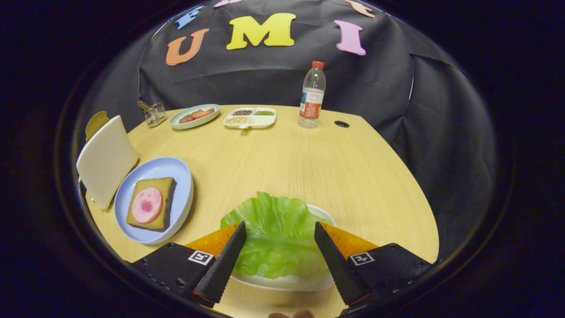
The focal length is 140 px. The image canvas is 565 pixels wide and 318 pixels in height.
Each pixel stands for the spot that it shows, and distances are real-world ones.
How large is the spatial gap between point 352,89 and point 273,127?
1.785 feet

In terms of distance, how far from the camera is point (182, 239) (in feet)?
0.440

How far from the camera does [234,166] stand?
27.3cm

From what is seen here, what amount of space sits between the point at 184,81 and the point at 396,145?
1394 mm

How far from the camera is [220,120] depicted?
0.459 metres

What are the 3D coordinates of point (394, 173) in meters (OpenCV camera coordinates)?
(0.253, 0.032, 0.259)

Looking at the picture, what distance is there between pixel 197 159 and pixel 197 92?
25.69 inches

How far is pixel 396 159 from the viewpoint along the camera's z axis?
300mm

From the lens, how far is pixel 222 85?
0.607m

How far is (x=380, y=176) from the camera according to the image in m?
0.253

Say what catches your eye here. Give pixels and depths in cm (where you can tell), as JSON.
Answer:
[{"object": "wooden table", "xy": [300, 163], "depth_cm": 28.4}, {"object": "brown bread slice", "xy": [166, 187]}, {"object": "white tray", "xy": [287, 281]}]

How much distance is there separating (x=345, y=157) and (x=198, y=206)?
31.5 centimetres

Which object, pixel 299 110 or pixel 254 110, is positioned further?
pixel 299 110

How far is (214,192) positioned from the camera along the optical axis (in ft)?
0.712

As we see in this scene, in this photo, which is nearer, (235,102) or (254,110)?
(254,110)

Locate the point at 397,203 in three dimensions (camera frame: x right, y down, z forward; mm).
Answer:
(212, 91, 195)

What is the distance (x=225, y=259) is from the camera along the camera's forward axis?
0.070 meters

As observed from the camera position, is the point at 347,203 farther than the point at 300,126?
No
